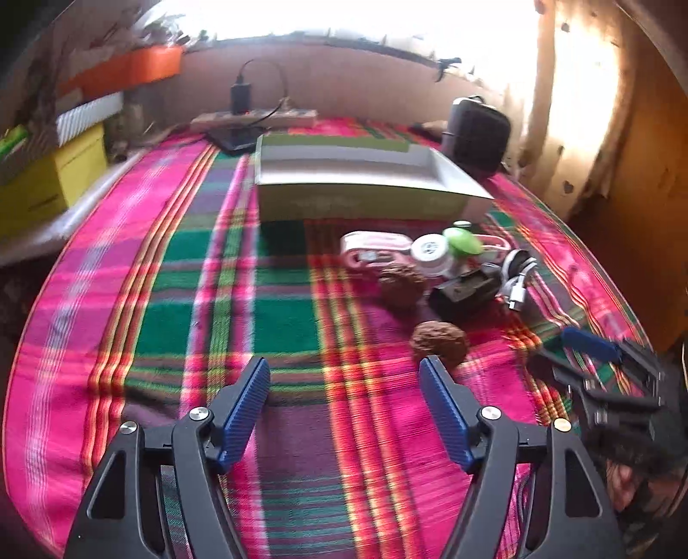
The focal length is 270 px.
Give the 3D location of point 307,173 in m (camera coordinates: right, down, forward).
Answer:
(-0.042, -0.133, 0.276)

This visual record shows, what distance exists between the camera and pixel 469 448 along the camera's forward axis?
0.205ft

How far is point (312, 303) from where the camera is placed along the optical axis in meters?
0.159

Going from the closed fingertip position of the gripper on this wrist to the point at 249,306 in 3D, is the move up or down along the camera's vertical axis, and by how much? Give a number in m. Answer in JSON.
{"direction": "up", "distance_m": 0.026}

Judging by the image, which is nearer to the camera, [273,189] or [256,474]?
[256,474]

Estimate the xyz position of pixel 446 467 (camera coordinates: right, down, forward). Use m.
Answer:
(0.050, 0.086, 0.103)

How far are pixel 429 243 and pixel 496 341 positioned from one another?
0.288 ft

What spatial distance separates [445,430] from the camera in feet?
0.268

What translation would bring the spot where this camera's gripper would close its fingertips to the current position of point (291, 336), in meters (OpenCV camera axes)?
(-0.029, -0.010, 0.011)

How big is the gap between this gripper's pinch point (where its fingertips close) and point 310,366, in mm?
18

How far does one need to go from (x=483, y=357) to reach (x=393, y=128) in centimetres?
59.8

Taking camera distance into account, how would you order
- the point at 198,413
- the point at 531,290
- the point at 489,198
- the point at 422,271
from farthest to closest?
the point at 489,198, the point at 531,290, the point at 422,271, the point at 198,413

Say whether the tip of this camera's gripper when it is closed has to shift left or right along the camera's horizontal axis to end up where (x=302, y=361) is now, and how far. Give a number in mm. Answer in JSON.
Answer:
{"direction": "left", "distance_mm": 22}

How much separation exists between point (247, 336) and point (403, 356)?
8.7cm

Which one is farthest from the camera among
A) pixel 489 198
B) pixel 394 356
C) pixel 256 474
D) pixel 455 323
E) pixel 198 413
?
pixel 489 198

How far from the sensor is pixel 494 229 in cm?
27.1

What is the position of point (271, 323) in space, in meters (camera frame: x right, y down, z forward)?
(-0.041, 0.018, 0.145)

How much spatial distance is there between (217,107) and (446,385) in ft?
2.302

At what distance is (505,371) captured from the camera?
0.470 ft

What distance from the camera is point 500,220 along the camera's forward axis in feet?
0.965

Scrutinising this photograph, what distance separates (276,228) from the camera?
8.00 inches

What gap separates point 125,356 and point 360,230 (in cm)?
19.6

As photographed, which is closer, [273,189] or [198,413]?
[198,413]

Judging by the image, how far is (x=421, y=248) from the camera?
0.617 feet

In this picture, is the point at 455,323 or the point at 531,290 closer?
the point at 455,323

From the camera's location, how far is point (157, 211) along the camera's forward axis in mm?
200

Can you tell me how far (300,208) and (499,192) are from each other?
14.24 inches
